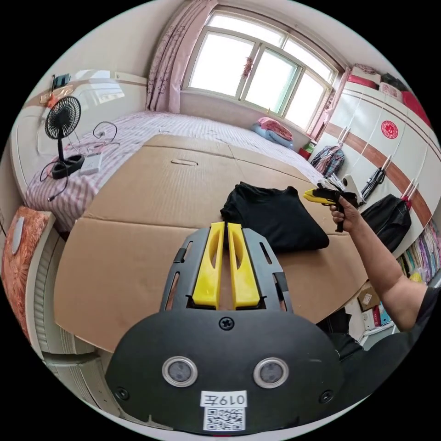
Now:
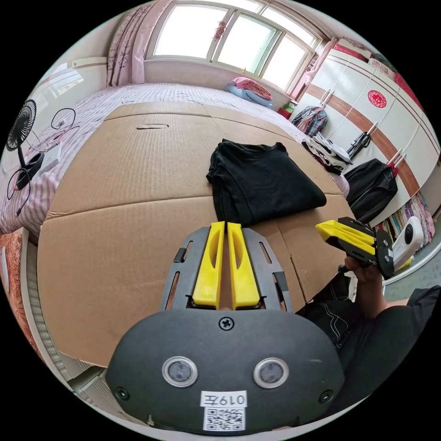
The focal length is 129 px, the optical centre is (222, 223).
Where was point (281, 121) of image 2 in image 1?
[299, 163]
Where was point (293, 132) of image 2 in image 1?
[311, 173]
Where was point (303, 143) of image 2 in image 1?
[318, 184]
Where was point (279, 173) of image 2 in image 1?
[286, 215]
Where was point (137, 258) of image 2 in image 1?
[158, 267]
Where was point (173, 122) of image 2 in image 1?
[202, 161]
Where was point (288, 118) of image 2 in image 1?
[307, 159]
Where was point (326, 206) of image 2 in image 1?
[329, 247]
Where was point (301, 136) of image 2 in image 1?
[318, 177]
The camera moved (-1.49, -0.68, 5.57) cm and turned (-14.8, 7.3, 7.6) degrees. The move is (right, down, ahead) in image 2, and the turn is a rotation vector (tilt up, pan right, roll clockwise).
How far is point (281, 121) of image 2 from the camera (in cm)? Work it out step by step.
In image 1: (299, 163)
Lens distortion: too large to triangulate
Depth by eye ~ 111.8 cm
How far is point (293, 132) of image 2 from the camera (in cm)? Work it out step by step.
In image 1: (311, 173)
Lens distortion: too large to triangulate
Depth by eye ~ 103.5 cm
